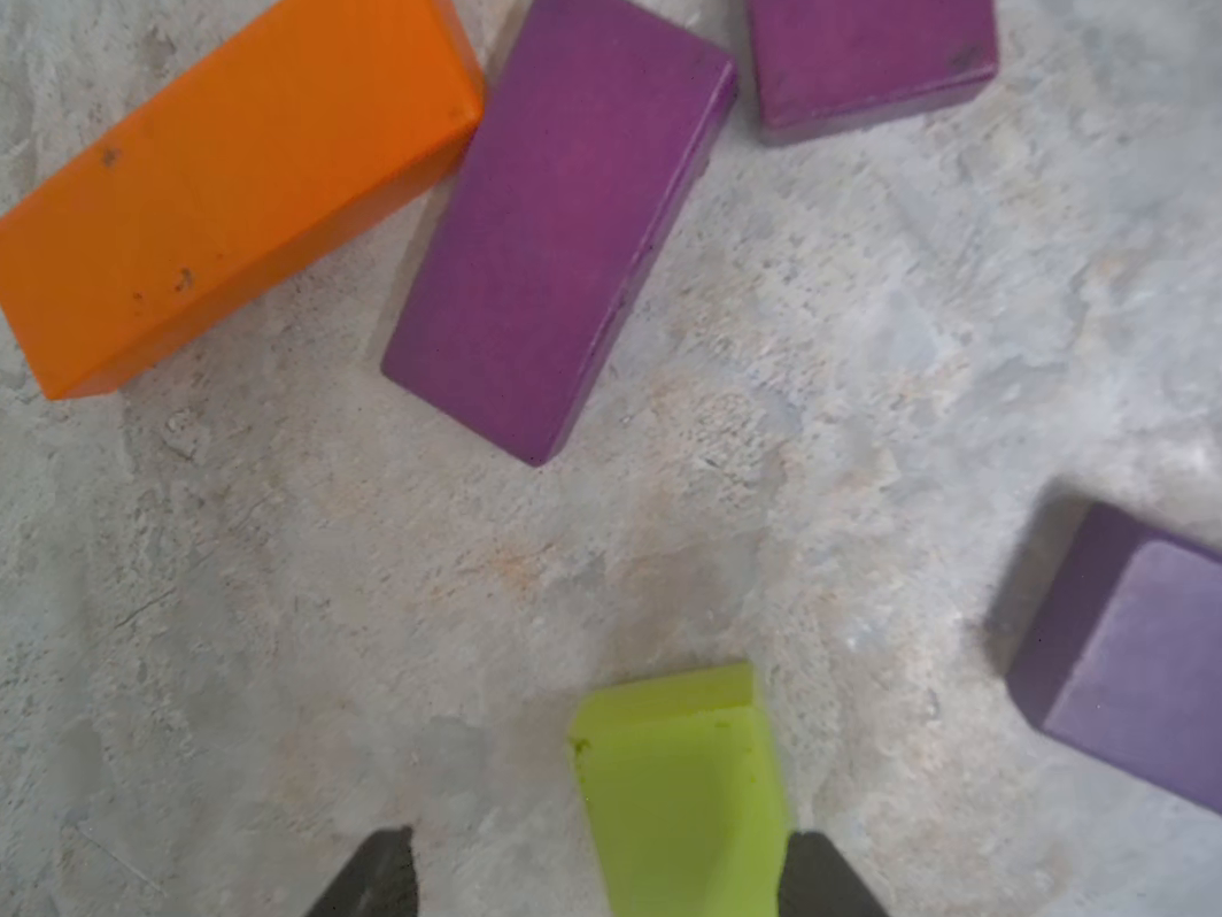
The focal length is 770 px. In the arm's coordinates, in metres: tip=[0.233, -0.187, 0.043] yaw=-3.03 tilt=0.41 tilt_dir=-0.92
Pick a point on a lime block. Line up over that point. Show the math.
Lime block: at (674, 772)
Going straight down, the gripper lands at: (628, 775)
Gap right in the picture ≈ 0.007 m
Gap up in the picture ≈ 0.001 m
Picture right, in the arm's axes = (cos(yaw), sin(yaw)) = (cos(-3.03), sin(-3.03)) = (-0.994, -0.111)
Picture up, in the arm's axes = (-sin(yaw), cos(yaw)) = (0.111, -0.994)
Move = gap right · picture right + gap up · picture up = 0.007 · (-0.994, -0.111) + 0.001 · (0.111, -0.994) = (-0.007, -0.002) m
Target = tip + move = (0.233, -0.187) + (-0.007, -0.002) = (0.226, -0.189) m
Length of the move = √((-0.007)² + (-0.002)²) = 0.007 m
Lined up before moving (within 0.02 m)? 0.007 < 0.02, so yes
